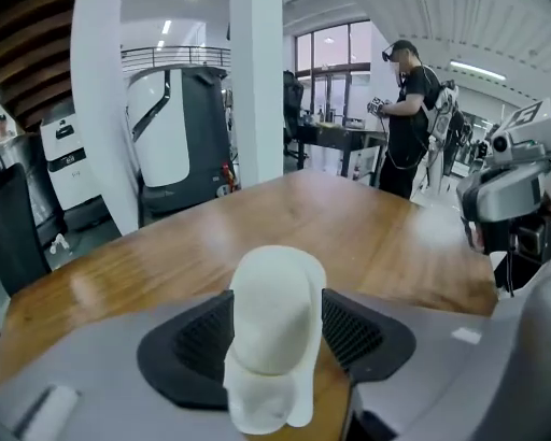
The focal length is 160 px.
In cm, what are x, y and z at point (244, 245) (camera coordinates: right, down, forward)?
(-5.2, 4.3, 26.9)

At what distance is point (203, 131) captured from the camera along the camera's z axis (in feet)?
3.325

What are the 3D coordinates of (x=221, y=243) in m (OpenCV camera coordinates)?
(-0.095, 0.041, 0.274)

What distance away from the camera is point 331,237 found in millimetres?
284

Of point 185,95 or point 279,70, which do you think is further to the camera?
point 185,95

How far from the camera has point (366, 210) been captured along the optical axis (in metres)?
0.353

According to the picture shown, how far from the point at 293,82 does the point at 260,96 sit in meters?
1.203

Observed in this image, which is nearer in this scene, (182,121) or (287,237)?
(287,237)

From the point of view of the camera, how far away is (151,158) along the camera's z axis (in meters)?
0.915

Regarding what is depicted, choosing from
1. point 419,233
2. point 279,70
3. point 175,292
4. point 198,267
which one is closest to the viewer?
point 175,292

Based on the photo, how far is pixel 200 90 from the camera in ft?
2.838

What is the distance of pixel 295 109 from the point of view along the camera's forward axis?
168.1 centimetres

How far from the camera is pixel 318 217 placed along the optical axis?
0.335m

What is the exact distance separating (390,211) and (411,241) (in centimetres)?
10.8

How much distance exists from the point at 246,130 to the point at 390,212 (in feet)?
2.877

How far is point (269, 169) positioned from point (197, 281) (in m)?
0.908

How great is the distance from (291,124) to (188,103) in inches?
47.94

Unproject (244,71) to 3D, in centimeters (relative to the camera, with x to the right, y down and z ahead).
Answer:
(-17.1, -81.5, 68.6)

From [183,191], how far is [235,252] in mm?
1075

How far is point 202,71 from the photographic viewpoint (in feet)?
2.623

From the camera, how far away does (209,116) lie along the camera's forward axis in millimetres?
987

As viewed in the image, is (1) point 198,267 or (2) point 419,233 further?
(2) point 419,233

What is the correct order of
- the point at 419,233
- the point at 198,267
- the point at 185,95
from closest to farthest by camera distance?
the point at 198,267, the point at 419,233, the point at 185,95
